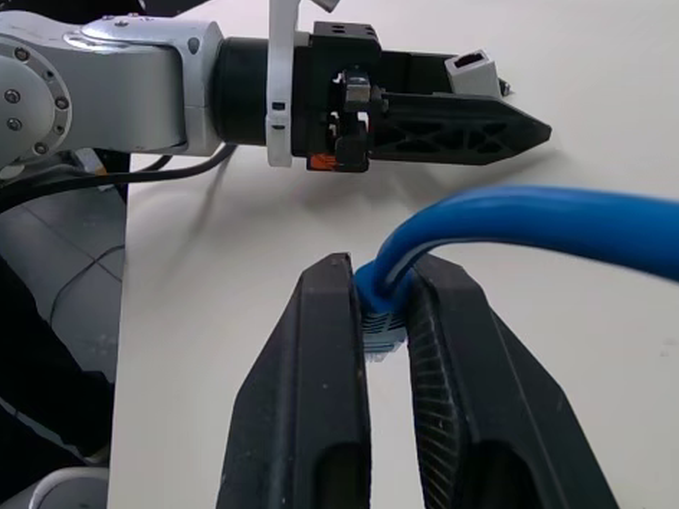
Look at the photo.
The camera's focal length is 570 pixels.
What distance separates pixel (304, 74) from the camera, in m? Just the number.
0.224
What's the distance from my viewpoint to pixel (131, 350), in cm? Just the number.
24.5
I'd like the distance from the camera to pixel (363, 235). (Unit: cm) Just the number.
25.0
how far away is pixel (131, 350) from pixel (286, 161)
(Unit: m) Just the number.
0.106
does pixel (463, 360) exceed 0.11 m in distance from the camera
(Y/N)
N
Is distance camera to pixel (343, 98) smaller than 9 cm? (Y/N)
N
